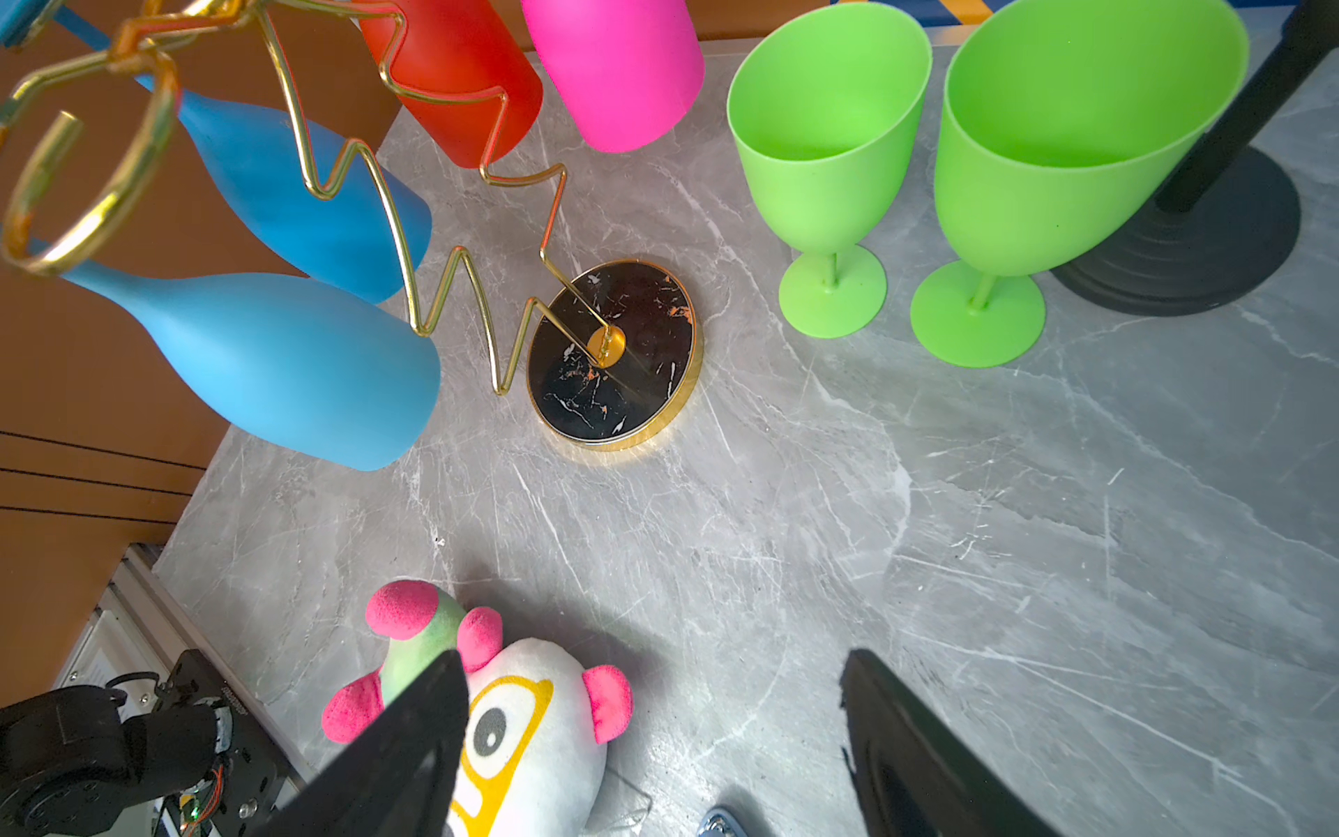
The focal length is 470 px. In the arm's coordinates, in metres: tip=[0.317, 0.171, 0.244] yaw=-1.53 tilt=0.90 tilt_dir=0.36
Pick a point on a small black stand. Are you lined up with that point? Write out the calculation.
Small black stand: at (1211, 236)
Spot straight below the gripper: (785, 621)
Gap right in the image ≈ 0.252 m
Gap up in the image ≈ 0.185 m
Image right, in the arm's axes = (cos(yaw), sin(yaw)) = (cos(-1.53), sin(-1.53)) = (0.041, -0.999)
Image up, in the arm's axes = (-sin(yaw), cos(yaw)) = (0.999, 0.041)
Move = gap right × image right + gap up × image up = 0.252 × (0.041, -0.999) + 0.185 × (0.999, 0.041) = (0.195, -0.244) m
Target = tip + move = (0.317, 0.171) + (0.195, -0.244) = (0.512, -0.073) m
Distance to move = √(0.195² + (-0.244)²) = 0.312 m
Lined up (within 0.02 m)? 0.312 ≥ 0.02, so no
